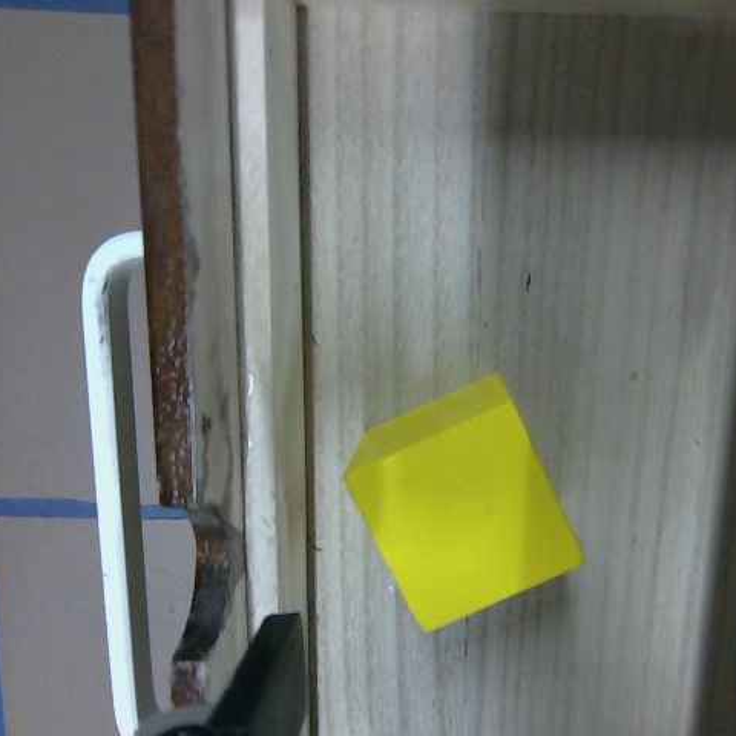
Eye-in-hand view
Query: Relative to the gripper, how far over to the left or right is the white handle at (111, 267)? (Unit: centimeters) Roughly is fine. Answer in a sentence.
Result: Taken left-right from the claw, the white handle at (111, 267) is located 11 cm left.
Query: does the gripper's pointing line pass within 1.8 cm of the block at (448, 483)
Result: No.
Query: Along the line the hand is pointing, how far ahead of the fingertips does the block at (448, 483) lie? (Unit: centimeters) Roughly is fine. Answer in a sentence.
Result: The approach-axis offset between the TCP and the block at (448, 483) is 3 cm.
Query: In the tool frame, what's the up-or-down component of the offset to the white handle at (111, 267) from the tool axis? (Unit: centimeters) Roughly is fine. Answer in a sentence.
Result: In the wrist view, the vertical jog that puts the tool tip in line with the white handle at (111, 267) is 8 cm up.
